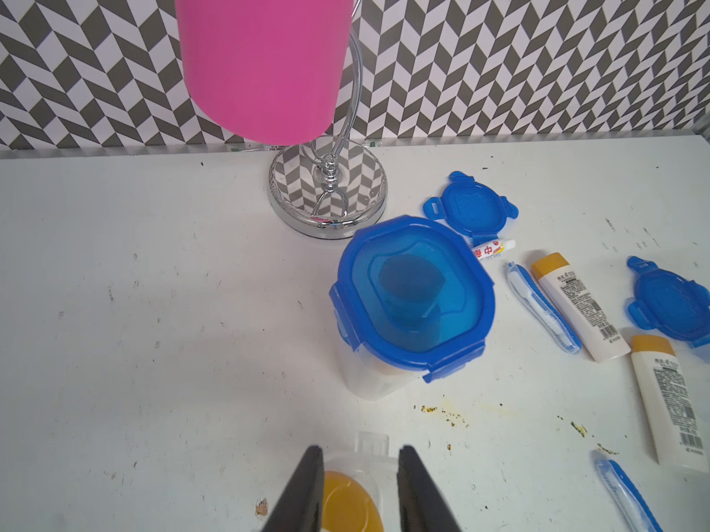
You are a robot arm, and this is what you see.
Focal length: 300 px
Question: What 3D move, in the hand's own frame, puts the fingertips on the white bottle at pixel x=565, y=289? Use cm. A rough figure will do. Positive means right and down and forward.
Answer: (24, 6, 23)

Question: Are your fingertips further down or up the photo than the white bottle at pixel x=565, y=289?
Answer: down

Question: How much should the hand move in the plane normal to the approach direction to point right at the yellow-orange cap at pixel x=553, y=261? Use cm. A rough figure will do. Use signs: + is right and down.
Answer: (23, 4)

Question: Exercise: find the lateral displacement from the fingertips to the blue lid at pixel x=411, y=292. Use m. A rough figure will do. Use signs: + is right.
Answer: 0.04

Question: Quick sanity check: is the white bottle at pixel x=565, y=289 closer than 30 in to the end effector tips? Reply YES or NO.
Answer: YES

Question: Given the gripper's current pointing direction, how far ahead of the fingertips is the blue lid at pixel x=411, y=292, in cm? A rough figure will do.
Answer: 8

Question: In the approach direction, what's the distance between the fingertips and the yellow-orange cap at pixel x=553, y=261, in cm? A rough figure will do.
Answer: 25

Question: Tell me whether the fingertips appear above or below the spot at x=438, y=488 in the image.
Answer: above

